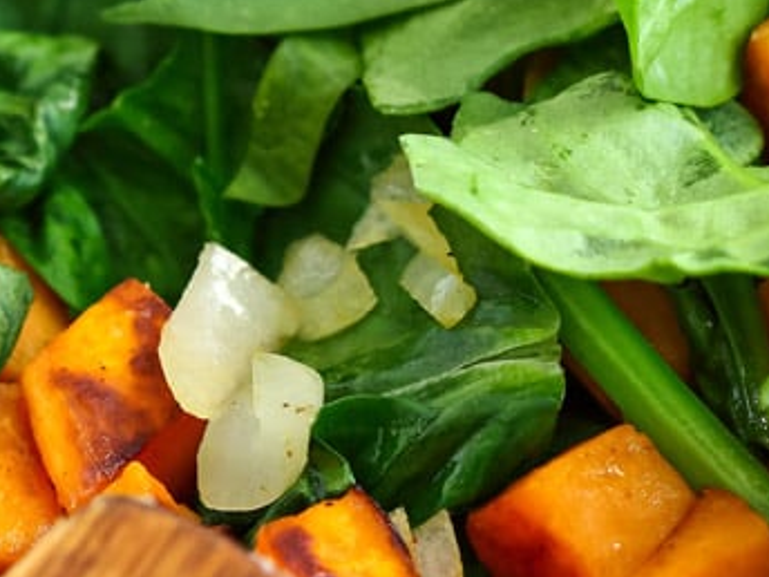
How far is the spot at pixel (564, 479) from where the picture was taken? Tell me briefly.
The camera is 10.2 inches from the spot at pixel (564, 479).
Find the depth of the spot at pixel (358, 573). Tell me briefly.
Estimated at 10.1 inches.
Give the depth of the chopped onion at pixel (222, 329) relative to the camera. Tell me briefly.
Estimated at 10.7 inches.
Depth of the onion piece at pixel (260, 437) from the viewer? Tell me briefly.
Its depth is about 10.4 inches.
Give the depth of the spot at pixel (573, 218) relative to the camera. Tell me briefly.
About 9.8 inches.
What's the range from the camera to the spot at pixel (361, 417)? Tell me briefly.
Its depth is about 10.4 inches.
